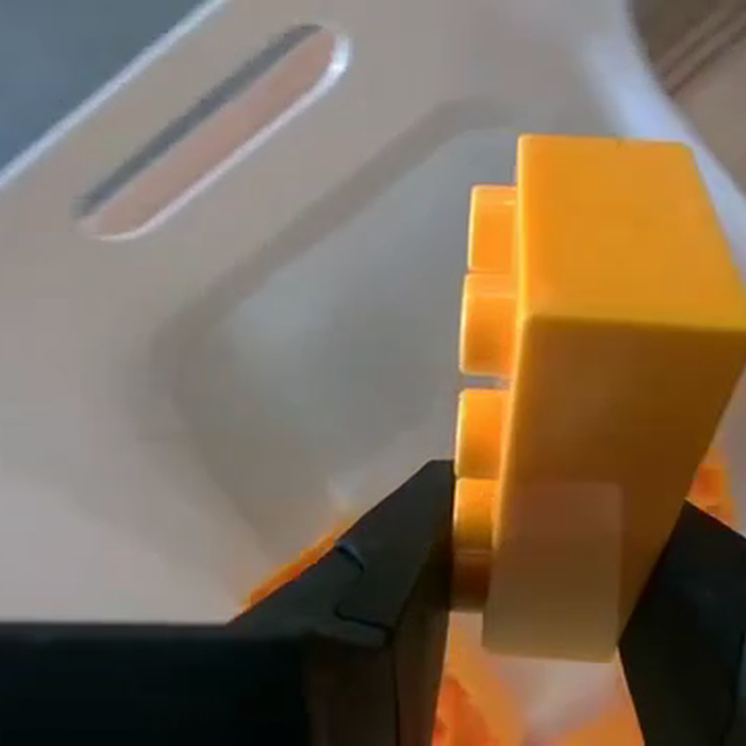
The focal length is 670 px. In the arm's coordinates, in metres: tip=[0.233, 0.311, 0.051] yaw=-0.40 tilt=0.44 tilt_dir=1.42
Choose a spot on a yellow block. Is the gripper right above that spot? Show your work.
Yellow block: pixel (601, 394)
Spot straight below the gripper: (533, 496)
Error right in the image ≈ 0.008 m
Error up in the image ≈ 0.013 m
Image right, in the arm's axes = (cos(yaw), sin(yaw)) = (cos(-0.40), sin(-0.40)) = (0.921, -0.389)
Image up, in the arm's axes = (-sin(yaw), cos(yaw)) = (0.389, 0.921)
Move = error right × image right + error up × image up = 0.008 × (0.921, -0.389) + 0.013 × (0.389, 0.921) = (0.012, 0.009) m
Target = tip + move = (0.233, 0.311) + (0.012, 0.009) = (0.245, 0.320) m
Length of the move = √(0.012² + 0.009²) = 0.015 m
Lined up (within 0.02 m)? 0.015 < 0.02, so yes
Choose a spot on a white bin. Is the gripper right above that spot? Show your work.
White bin: pixel (71, 355)
Spot straight below the gripper: (533, 496)
Error right in the image ≈ -0.100 m
Error up in the image ≈ 0.027 m
Image right, in the arm's axes = (cos(yaw), sin(yaw)) = (cos(-0.40), sin(-0.40)) = (0.921, -0.389)
Image up, in the arm's axes = (-sin(yaw), cos(yaw)) = (0.389, 0.921)
Move = error right × image right + error up × image up = -0.100 × (0.921, -0.389) + 0.027 × (0.389, 0.921) = (-0.082, 0.064) m
Target = tip + move = (0.233, 0.311) + (-0.082, 0.064) = (0.151, 0.375) m
Length of the move = √((-0.082)² + 0.064²) = 0.104 m
Lined up (within 0.02 m)? 0.104 ≥ 0.02, so no
